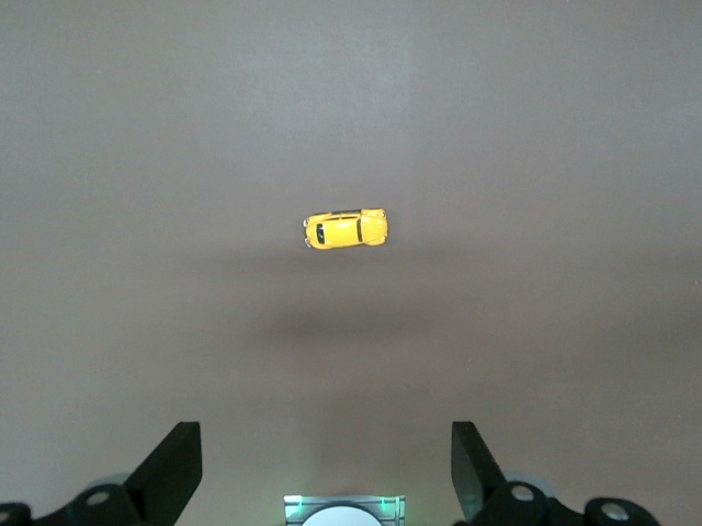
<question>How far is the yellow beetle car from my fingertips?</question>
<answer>388 millimetres</answer>
